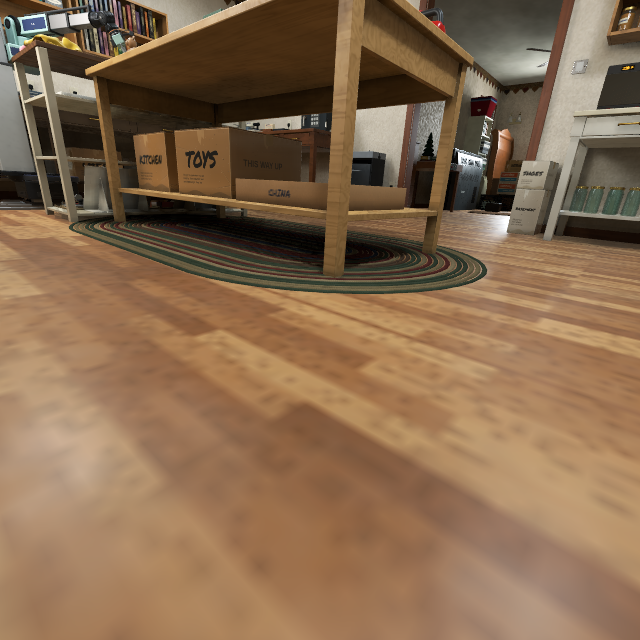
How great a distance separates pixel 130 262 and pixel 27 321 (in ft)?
1.82

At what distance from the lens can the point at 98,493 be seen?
334 millimetres

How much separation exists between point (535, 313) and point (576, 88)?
2.78 metres

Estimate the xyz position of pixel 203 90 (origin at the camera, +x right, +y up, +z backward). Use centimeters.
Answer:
(-69.3, 136.6, -210.0)

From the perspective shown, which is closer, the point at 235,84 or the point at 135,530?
the point at 135,530

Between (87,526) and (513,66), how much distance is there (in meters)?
8.46

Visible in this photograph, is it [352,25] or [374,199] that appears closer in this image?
[352,25]

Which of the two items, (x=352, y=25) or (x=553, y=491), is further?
(x=352, y=25)

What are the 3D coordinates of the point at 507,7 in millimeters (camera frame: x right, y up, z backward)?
(2306, 3844, -4341)

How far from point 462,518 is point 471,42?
7.09m

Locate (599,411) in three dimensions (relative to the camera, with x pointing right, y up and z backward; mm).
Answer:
(403, -132, -509)

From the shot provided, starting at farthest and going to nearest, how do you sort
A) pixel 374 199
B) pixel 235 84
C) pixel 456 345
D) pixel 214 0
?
pixel 214 0, pixel 235 84, pixel 374 199, pixel 456 345

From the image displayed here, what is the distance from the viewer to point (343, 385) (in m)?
0.54

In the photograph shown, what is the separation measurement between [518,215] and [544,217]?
13.29 inches

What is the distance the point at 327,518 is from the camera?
0.32 m

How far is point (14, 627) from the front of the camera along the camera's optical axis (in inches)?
9.18

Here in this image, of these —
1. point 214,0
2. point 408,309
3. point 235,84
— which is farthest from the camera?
point 214,0

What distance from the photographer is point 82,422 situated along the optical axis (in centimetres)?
42.7

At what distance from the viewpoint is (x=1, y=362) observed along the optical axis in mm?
548

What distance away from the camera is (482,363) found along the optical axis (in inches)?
24.93

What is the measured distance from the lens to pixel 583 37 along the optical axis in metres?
2.55

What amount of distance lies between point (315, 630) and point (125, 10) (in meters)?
4.95

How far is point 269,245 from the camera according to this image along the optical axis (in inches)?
65.41
